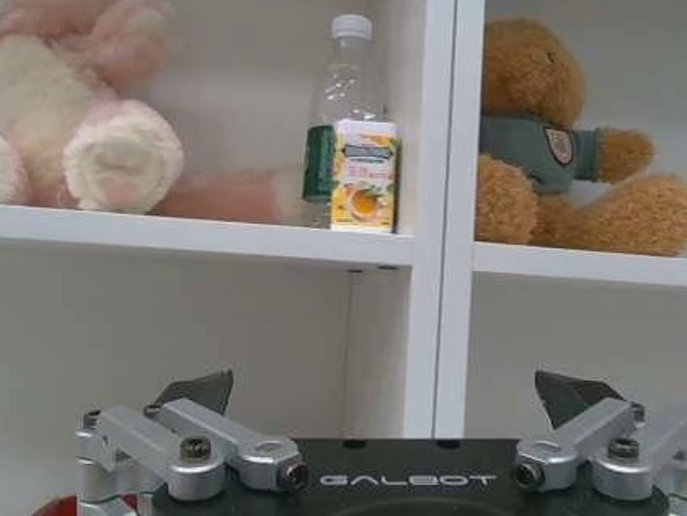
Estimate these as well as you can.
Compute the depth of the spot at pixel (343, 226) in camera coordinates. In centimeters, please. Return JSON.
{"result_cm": 40.0}

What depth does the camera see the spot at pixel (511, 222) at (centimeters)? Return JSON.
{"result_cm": 40.1}

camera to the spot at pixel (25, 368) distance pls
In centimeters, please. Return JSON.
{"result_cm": 54.2}

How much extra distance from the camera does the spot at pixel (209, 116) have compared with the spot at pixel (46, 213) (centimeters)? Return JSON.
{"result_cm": 21.9}

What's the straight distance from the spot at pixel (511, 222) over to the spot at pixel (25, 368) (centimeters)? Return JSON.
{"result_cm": 46.0}

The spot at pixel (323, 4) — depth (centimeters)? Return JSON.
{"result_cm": 56.7}

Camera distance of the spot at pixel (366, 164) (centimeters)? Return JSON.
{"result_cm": 40.1}

